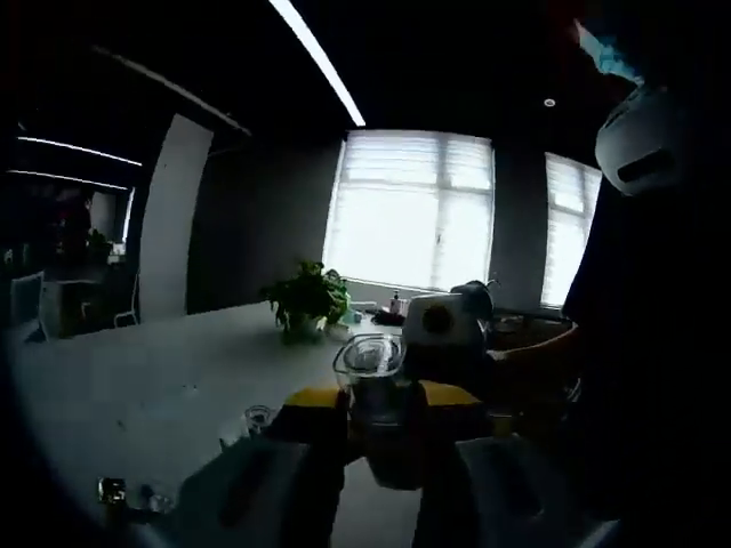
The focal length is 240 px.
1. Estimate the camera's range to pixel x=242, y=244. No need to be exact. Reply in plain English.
Roughly 280 centimetres from the viewpoint.
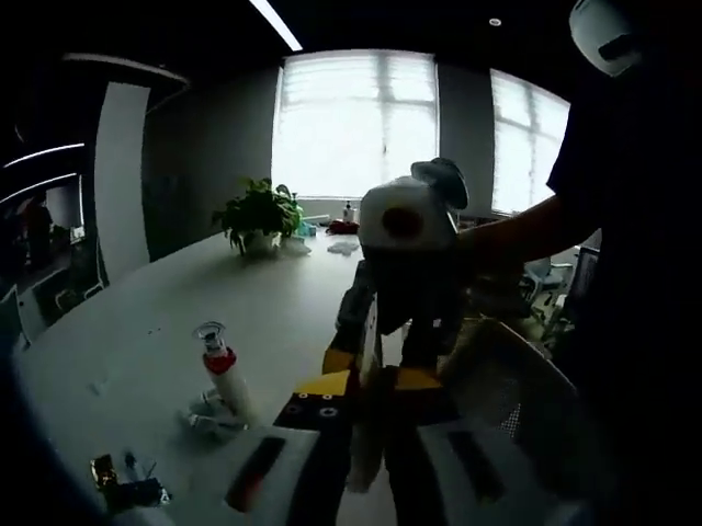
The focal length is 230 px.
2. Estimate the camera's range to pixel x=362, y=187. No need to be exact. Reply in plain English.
Roughly 231 centimetres from the viewpoint.
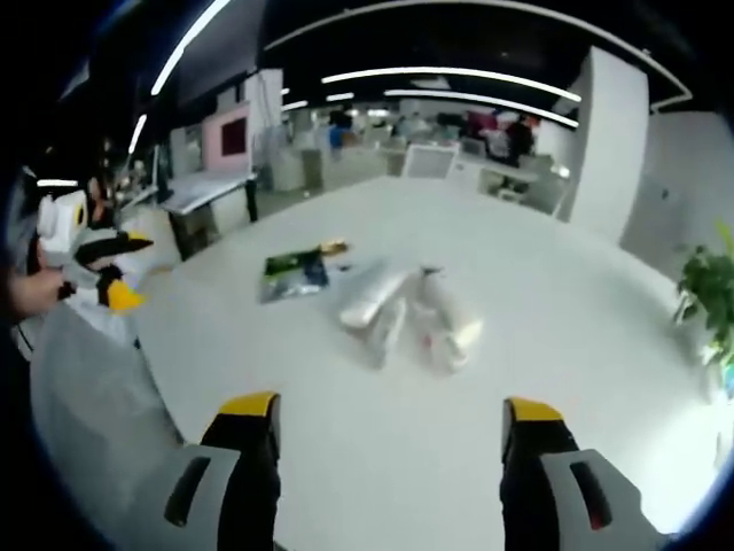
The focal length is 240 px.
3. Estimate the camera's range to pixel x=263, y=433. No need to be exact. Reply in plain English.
Roughly 7 centimetres from the viewpoint.
